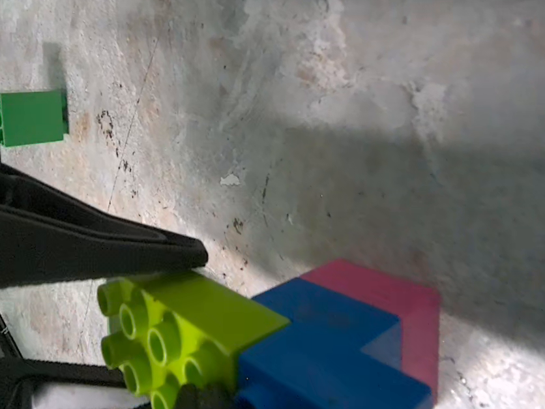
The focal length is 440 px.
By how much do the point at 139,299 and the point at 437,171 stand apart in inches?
3.29

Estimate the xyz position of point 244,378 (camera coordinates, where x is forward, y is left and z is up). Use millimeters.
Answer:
(92, 6, -32)

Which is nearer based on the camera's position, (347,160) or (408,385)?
(408,385)

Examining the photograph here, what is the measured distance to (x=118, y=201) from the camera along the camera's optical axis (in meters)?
0.24

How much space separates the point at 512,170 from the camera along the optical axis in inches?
4.34

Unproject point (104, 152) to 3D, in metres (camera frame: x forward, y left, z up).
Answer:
(0.239, 0.097, 0.028)

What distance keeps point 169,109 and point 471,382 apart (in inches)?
5.53

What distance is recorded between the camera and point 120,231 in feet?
0.40

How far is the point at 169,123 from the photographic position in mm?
193

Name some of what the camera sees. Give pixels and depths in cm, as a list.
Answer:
- pink brick [382,297]: 12.3 cm

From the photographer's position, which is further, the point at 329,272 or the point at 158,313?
the point at 329,272

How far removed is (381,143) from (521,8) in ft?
0.14

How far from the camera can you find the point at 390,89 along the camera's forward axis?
12.5 centimetres

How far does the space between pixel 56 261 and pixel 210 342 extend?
0.04 meters

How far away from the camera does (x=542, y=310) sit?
112 mm

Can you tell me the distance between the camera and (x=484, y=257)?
11.8cm

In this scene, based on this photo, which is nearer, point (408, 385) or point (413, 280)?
point (408, 385)

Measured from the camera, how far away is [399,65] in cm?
12.2
